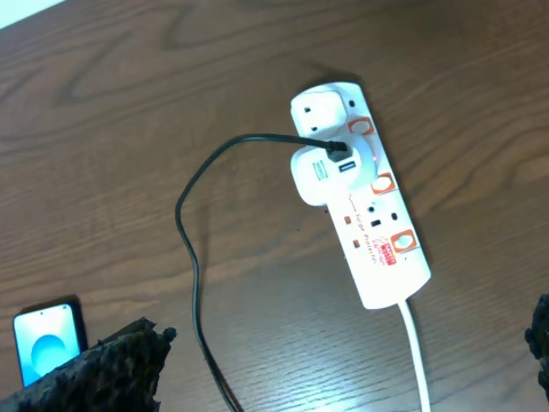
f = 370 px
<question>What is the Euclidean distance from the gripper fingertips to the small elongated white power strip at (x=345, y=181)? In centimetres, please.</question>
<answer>around 21.0 cm</answer>
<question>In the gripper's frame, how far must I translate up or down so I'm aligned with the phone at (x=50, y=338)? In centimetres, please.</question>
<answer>21.3 cm down</answer>
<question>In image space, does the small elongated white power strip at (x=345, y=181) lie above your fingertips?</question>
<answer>yes</answer>
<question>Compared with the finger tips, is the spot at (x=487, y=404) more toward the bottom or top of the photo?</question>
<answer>bottom</answer>
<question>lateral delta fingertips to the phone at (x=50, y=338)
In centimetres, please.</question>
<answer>29.1 cm left</answer>
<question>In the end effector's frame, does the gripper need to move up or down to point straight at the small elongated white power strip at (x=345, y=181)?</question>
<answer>down</answer>
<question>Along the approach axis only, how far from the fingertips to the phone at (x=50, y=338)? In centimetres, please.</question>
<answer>around 21.5 cm</answer>
